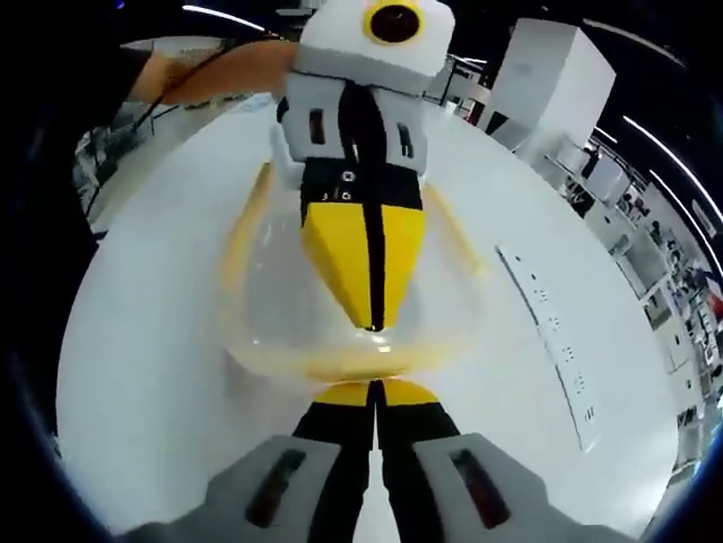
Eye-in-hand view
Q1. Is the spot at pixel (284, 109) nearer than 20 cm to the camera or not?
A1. yes

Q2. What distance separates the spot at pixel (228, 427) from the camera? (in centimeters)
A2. 11.2

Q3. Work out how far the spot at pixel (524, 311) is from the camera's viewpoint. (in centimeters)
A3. 23.3

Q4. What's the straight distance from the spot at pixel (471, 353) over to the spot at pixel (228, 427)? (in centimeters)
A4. 19.9

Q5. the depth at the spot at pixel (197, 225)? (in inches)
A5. 8.4

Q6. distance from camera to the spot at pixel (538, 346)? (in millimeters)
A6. 205

